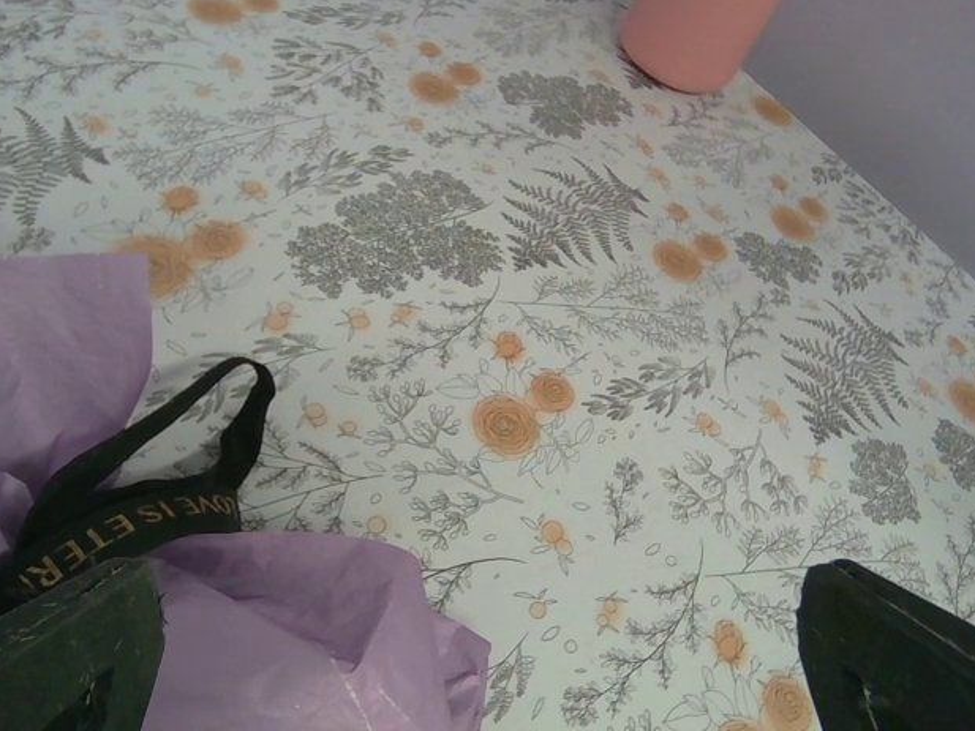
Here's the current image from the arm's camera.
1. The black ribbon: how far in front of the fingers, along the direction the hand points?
114 millimetres
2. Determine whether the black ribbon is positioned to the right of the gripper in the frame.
No
